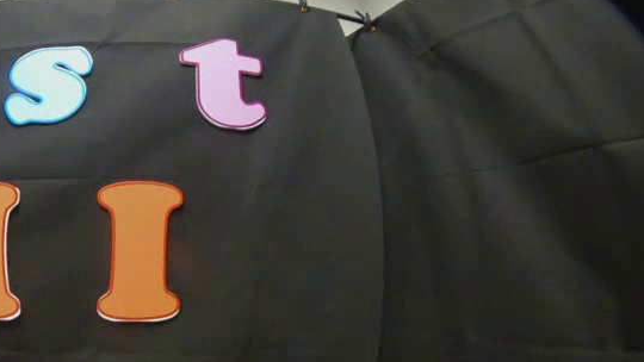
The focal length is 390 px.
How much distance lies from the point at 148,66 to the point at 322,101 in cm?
42.7

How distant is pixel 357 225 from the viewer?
88.2cm

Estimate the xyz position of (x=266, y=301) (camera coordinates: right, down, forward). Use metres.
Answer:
(-0.104, 0.270, 0.715)

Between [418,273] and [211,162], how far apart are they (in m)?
0.525

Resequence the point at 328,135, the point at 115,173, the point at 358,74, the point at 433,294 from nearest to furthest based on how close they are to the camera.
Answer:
the point at 115,173 → the point at 433,294 → the point at 328,135 → the point at 358,74

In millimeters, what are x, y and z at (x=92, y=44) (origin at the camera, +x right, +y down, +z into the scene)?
(-464, -392, 721)

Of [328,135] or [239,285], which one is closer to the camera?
[239,285]

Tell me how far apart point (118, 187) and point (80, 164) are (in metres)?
0.093

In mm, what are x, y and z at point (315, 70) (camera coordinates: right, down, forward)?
(8, -336, 1011)

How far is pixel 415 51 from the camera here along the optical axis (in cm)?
99.3

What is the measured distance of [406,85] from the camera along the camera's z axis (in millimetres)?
999

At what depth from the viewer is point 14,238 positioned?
0.515 m

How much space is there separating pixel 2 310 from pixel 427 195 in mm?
936

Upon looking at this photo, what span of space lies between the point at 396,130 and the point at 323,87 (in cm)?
21.8

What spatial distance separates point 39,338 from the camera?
0.478 metres

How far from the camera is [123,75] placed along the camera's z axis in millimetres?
728

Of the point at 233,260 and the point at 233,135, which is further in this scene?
the point at 233,135

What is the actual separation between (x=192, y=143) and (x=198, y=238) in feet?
0.735

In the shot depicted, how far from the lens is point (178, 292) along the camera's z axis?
63.4 centimetres

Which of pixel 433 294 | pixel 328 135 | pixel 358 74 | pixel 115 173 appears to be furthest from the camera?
pixel 358 74

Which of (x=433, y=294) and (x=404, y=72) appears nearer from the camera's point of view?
(x=433, y=294)

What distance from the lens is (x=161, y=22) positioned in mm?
832

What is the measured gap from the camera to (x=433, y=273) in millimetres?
812
